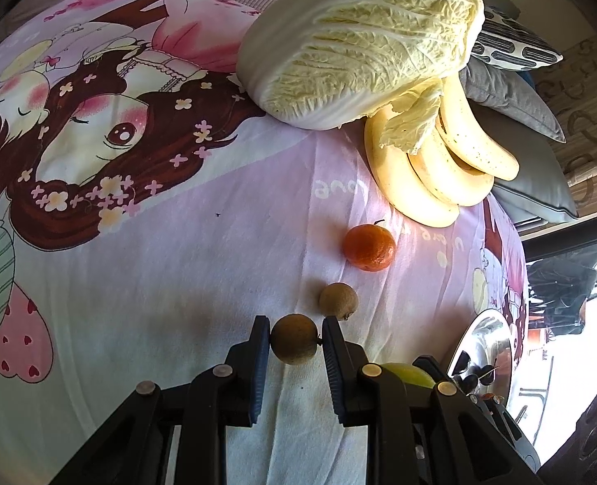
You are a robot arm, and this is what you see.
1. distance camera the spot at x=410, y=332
193 millimeters.
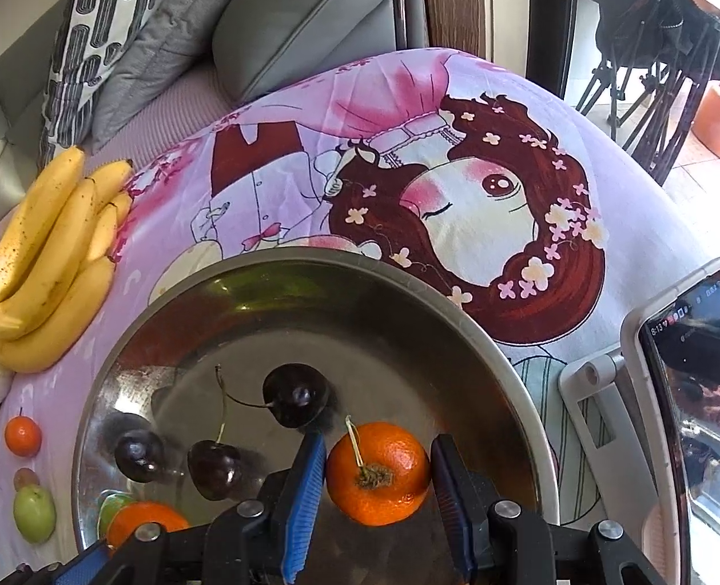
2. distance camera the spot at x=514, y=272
162 millimeters.
